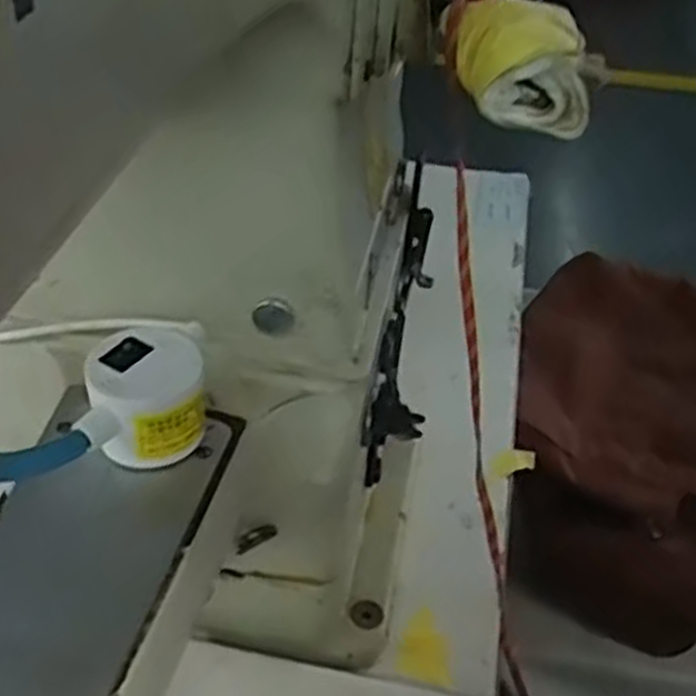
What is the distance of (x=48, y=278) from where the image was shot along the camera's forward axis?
327 mm

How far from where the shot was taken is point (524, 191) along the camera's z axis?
722 mm

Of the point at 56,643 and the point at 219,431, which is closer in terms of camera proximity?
the point at 56,643

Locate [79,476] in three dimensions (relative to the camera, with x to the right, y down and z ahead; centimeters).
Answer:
(-8.5, 4.1, 28.3)

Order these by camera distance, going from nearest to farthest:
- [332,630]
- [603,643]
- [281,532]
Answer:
[281,532] < [332,630] < [603,643]

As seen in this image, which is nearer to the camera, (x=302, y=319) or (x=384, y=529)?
(x=302, y=319)

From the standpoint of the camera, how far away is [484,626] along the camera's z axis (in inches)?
16.86

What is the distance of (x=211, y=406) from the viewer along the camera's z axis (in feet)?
1.042

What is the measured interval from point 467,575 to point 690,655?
0.283m

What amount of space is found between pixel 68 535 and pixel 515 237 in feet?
1.613

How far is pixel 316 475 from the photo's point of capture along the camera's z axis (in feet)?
1.081

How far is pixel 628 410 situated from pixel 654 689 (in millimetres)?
209

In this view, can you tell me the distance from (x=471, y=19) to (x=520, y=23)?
0.053 feet

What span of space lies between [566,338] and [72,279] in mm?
494

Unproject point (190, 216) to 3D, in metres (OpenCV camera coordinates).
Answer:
(-0.052, -0.044, 0.294)

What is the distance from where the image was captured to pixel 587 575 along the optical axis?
65.2cm

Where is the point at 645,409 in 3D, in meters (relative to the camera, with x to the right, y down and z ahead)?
(0.240, 0.050, 0.717)

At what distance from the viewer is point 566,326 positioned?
0.737 meters

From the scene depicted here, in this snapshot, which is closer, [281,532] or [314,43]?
[314,43]

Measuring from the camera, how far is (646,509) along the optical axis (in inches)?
24.79

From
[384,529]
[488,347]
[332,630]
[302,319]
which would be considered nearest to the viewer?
[302,319]

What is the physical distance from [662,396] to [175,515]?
0.553 m

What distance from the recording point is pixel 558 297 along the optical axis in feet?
2.543
